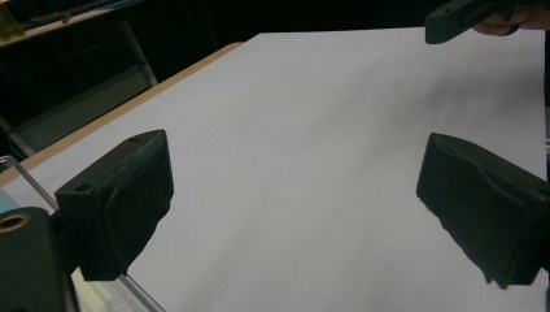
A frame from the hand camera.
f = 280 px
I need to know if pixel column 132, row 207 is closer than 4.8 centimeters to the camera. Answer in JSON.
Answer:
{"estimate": false}
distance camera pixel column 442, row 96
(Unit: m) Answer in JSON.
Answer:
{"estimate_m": 0.31}
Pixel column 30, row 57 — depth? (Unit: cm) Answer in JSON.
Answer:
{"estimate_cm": 148}
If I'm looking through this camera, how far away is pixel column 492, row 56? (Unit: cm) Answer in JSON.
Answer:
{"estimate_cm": 36}
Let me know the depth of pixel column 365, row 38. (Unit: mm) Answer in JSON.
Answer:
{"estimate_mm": 492}
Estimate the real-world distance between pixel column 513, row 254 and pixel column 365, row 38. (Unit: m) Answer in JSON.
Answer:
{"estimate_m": 0.50}
